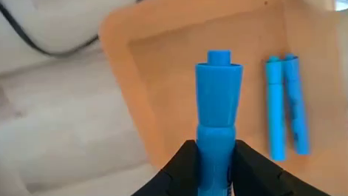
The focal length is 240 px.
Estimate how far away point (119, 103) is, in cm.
25.8
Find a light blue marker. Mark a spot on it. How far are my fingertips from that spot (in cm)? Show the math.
Where the fingertips would meet: at (216, 153), depth ≈ 11.0 cm
Light blue marker: at (218, 117), depth ≈ 8.9 cm
Forward = object depth - fingertip depth = 8.9 - 11.0 = -2.1 cm
Right of the fingertips ≈ -0.1 cm
Down from the fingertips ≈ -1.7 cm
Distance = sqrt(forward^2 + right^2 + down^2) = sqrt((-2.1)^2 + (-0.1)^2 + (-1.7)^2) = 2.7 cm
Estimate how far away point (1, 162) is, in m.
0.260
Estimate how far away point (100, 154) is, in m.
0.272
